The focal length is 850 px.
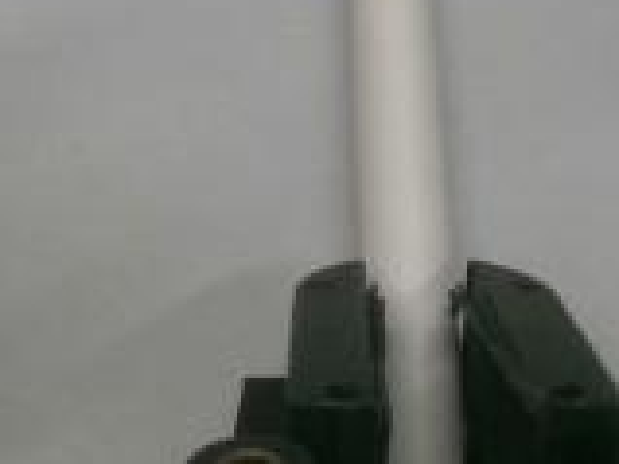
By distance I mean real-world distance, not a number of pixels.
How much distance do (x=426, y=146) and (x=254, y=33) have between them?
1.54 inches

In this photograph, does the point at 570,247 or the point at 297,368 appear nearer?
the point at 297,368

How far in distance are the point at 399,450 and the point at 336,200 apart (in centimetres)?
4.6

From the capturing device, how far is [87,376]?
11.2 centimetres

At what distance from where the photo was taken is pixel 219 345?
0.11 meters

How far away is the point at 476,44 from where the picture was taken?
0.457ft

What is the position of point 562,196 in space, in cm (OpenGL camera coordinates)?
(3.8, 0.5, -12.6)

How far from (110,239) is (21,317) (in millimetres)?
16

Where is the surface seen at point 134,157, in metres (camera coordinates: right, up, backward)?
(-0.026, 0.011, -0.128)

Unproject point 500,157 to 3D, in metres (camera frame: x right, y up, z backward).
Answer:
(0.029, 0.011, -0.129)

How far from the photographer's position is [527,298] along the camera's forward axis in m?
0.09

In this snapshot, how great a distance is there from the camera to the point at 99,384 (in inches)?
4.39

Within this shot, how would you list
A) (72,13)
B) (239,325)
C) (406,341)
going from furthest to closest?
(72,13), (239,325), (406,341)

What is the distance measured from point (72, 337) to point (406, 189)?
50mm

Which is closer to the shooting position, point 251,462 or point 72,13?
point 251,462

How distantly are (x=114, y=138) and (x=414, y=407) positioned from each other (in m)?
0.07

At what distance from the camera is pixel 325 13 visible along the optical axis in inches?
5.58

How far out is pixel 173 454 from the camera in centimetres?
10.7

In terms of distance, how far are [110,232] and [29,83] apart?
0.098 ft

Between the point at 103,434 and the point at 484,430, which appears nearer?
the point at 484,430

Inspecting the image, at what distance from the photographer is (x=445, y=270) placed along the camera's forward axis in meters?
0.10

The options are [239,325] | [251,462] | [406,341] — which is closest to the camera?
[251,462]

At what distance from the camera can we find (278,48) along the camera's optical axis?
13.8 cm
